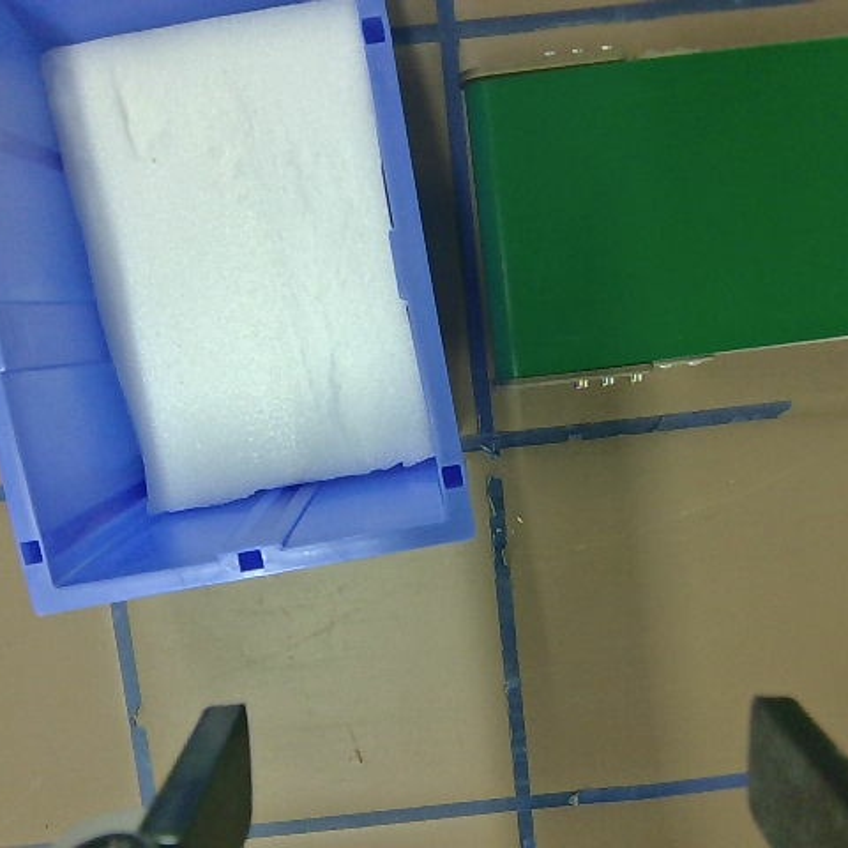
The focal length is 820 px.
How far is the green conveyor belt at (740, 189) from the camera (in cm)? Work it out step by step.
Actual span: about 14.5 cm
Opposite edges: (725, 51), (758, 345)
Span in the image = sqrt((758 - 725)^2 + (345 - 51)^2) = 296 px
Depth = focal length * actual span / span in the image = 820 * 14.5 / 296 = 40.2 cm
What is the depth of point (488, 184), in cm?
41.1
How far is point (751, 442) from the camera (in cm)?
50.0
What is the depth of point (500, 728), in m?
0.523
